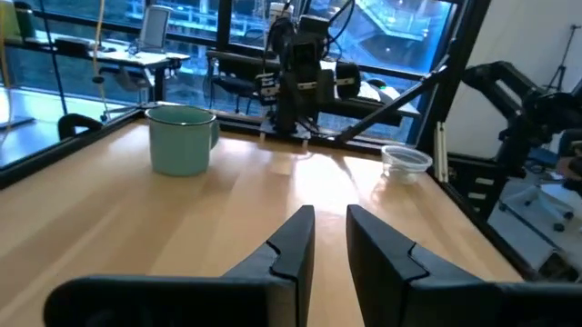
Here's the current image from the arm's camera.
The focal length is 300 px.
(1) Checking: how far is the spot at 328,304 from my camera right now in cm? Format: JSON
Solution: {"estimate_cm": 30.4}
(2) Which is farther away in this picture, the spot at 250,21 or the spot at 335,153? Format: JSON
Solution: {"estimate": "spot at 250,21"}
(3) The spot at 78,70 is how far from the camera in cm? Format: JSON
Solution: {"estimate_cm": 278.1}
(4) In this image, is the spot at 356,144 over 59 cm away from the camera? Format: JSON
Solution: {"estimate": true}
(5) The spot at 78,70 to the spot at 356,144, how far in cm? Format: JSON
Solution: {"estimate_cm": 312.6}
(6) I'm wondering how far the spot at 335,153 is from the spot at 328,304. (in cm) Format: JSON
Solution: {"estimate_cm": 45.1}
(7) What's the camera's distance to the spot at 77,205 in cm? Format: JSON
Solution: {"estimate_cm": 38.3}
(8) What depth would a depth sensor at the camera report for the spot at 419,187 in cm? Format: JSON
Solution: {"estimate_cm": 61.5}
